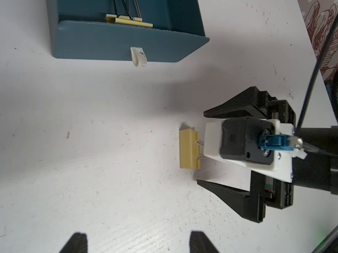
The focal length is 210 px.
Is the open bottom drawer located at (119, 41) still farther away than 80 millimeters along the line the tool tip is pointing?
Yep.
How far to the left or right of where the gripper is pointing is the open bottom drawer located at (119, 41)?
Left 0.8 inches.
